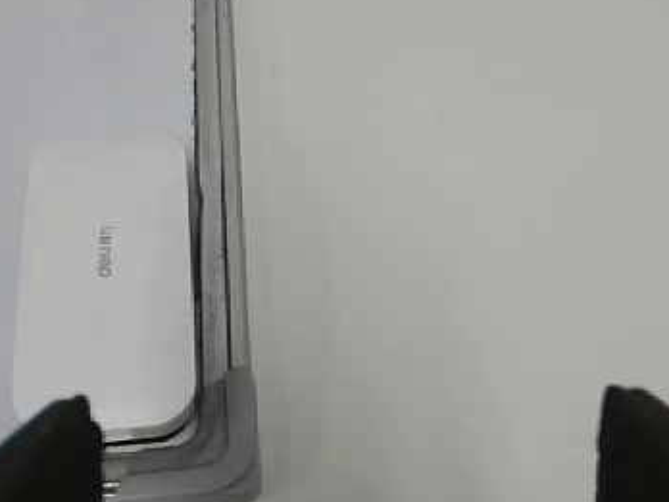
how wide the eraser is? My estimate is 2.4 inches.
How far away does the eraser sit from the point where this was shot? It's about 13.2 inches away.
